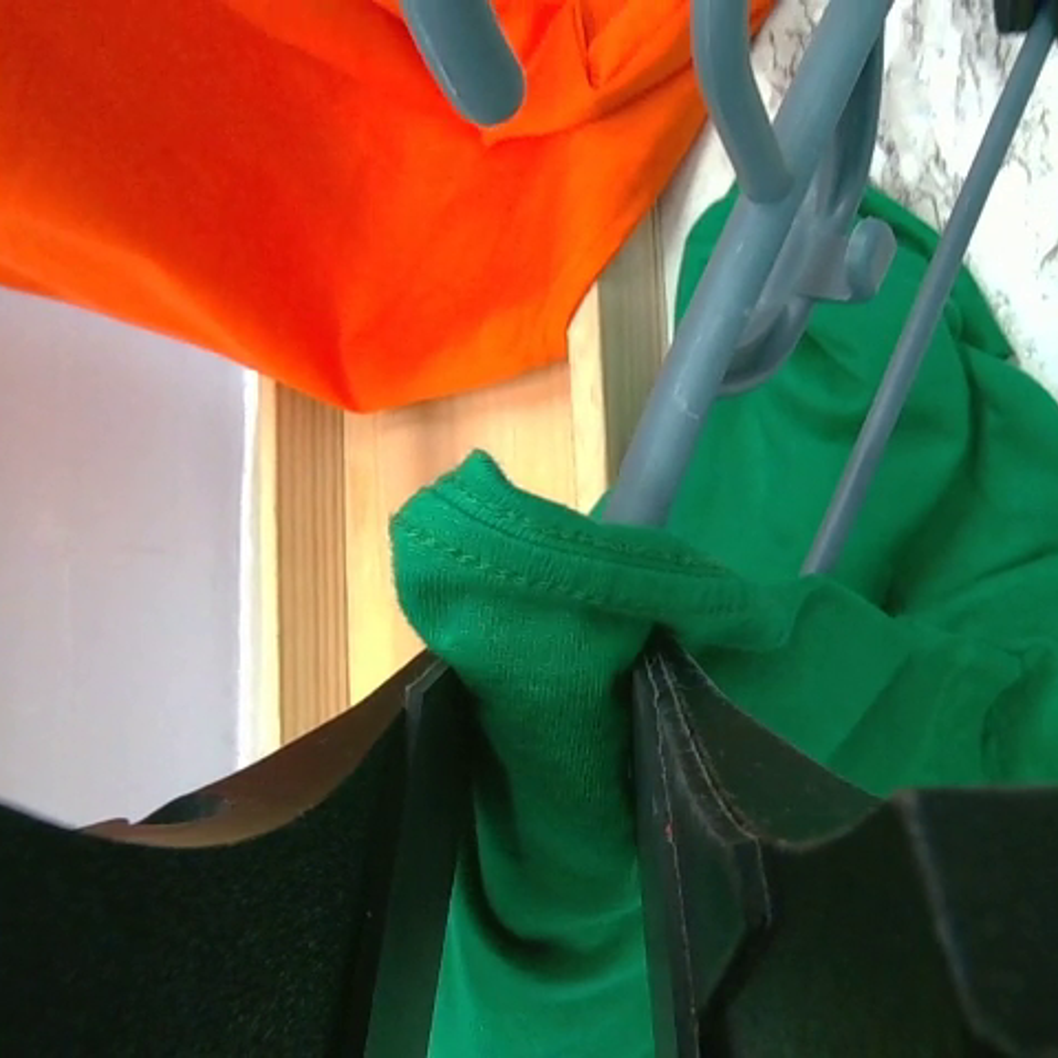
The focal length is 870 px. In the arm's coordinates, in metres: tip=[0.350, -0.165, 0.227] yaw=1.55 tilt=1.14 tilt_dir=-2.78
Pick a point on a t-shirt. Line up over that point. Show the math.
T-shirt: at (997, 633)
Going straight down, the gripper lands at: (930, 646)
Gap right in the picture ≈ 0.027 m
Gap up in the picture ≈ 0.004 m
Picture right, in the arm's axes = (cos(yaw), sin(yaw)) = (cos(1.55), sin(1.55)) = (0.021, 1.000)
Picture up, in the arm's axes = (-sin(yaw), cos(yaw)) = (-1.000, 0.021)
Move = gap right × picture right + gap up × picture up = 0.027 × (0.021, 1.000) + 0.004 × (-1.000, 0.021) = (-0.003, 0.027) m
New position = tip + move = (0.350, -0.165) + (-0.003, 0.027) = (0.347, -0.138) m
Length of the move = √((-0.003)² + 0.027²) = 0.027 m
Lined up before moving (within 0.02 m)? 0.027 ≥ 0.02, so no
